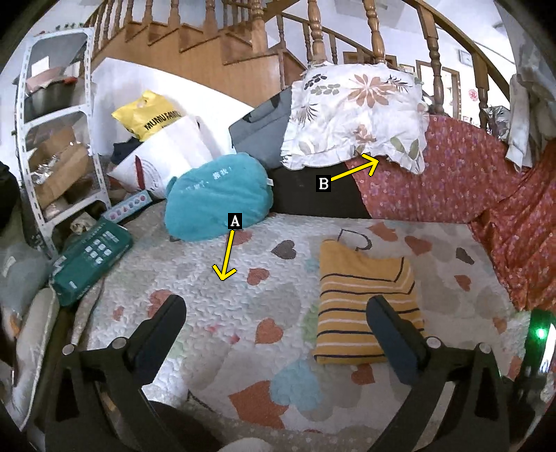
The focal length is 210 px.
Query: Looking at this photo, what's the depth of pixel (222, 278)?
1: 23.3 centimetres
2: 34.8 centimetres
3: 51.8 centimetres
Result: 3: 51.8 centimetres
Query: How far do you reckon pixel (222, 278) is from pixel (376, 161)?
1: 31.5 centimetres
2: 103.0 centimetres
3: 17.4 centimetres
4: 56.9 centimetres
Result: 4: 56.9 centimetres
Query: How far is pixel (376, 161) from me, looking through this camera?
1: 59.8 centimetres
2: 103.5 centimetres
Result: 1: 59.8 centimetres
